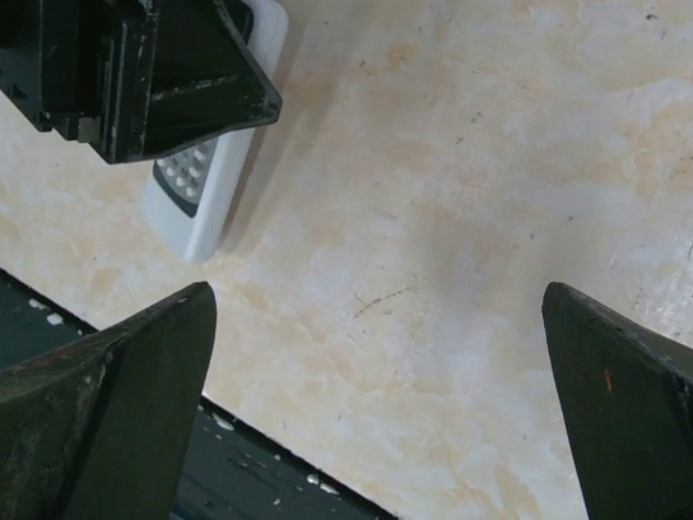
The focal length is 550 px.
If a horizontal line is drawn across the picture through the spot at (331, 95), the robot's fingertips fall below it.
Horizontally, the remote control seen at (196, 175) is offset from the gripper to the left.
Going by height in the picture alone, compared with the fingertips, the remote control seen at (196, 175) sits higher.
